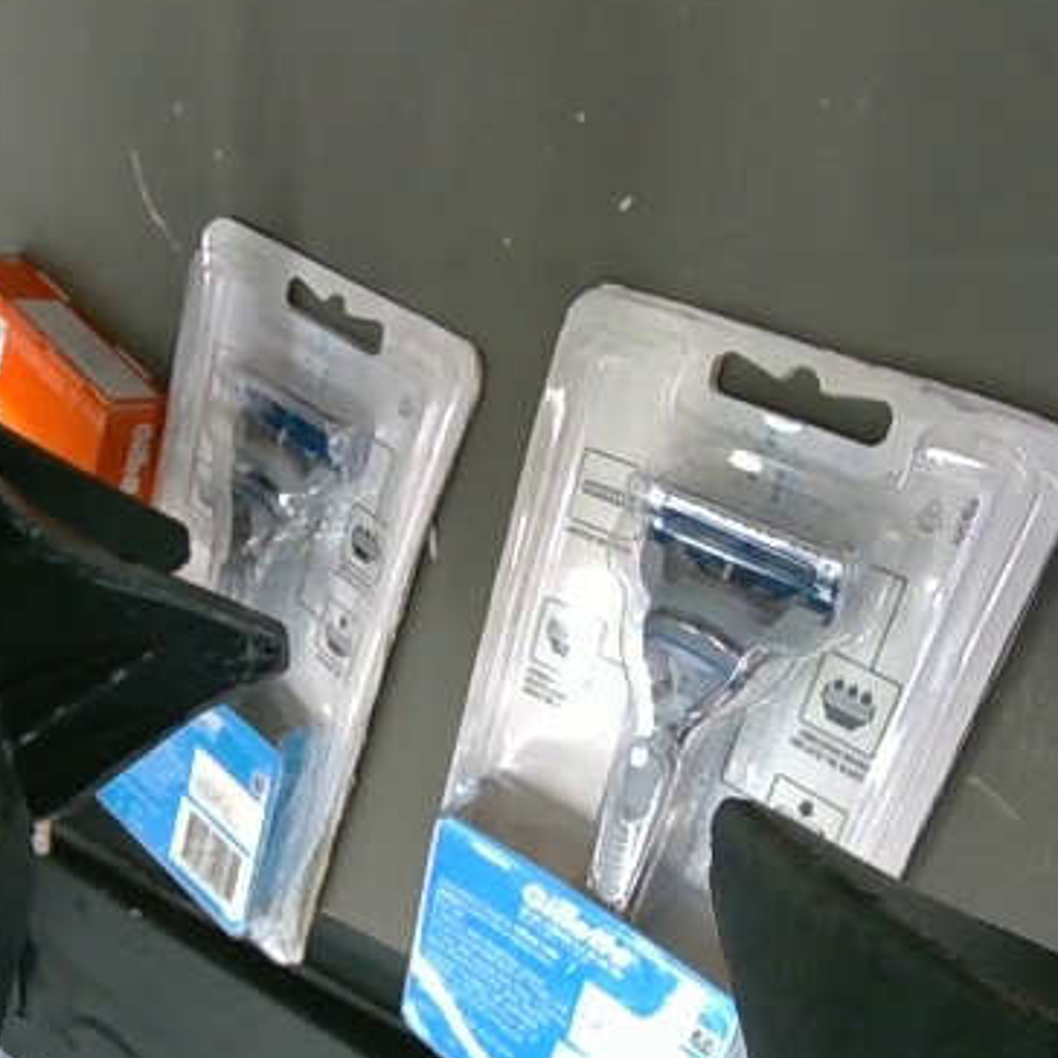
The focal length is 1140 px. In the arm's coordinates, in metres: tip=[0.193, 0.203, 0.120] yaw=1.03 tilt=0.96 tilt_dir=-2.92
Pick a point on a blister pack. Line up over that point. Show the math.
Blister pack: at (783, 542)
Where the gripper would land: (727, 691)
Offset right in the image: about 0.006 m
Offset up in the image: about 0.028 m
Image right, in the arm's axes = (cos(yaw), sin(yaw)) = (cos(1.03), sin(1.03)) = (0.515, 0.857)
Image up, in the arm's axes = (-sin(yaw), cos(yaw)) = (-0.857, 0.515)
Move = offset right * image right + offset up * image up = 0.006 * (0.515, 0.857) + 0.028 * (-0.857, 0.515) = (-0.021, 0.020) m
Goal = tip + move = (0.193, 0.203) + (-0.021, 0.020) = (0.172, 0.223) m
Distance to move = sqrt((-0.021)^2 + 0.020^2) = 0.029 m
Lined up to begin with (within 0.02 m)? 0.029 >= 0.02, so no
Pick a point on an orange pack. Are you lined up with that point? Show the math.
Orange pack: at (21, 353)
Where the gripper would land: (727, 691)
Offset right in the image: about -0.233 m
Offset up in the image: about 0.065 m
Image right, in the arm's axes = (cos(yaw), sin(yaw)) = (cos(1.03), sin(1.03)) = (0.515, 0.857)
Image up, in the arm's axes = (-sin(yaw), cos(yaw)) = (-0.857, 0.515)
Move = offset right * image right + offset up * image up = -0.233 * (0.515, 0.857) + 0.065 * (-0.857, 0.515) = (-0.176, -0.166) m
Goal = tip + move = (0.193, 0.203) + (-0.176, -0.166) = (0.017, 0.037) m
Distance to move = sqrt((-0.176)^2 + (-0.166)^2) = 0.242 m
Lined up (within 0.02 m)? 0.242 >= 0.02, so no
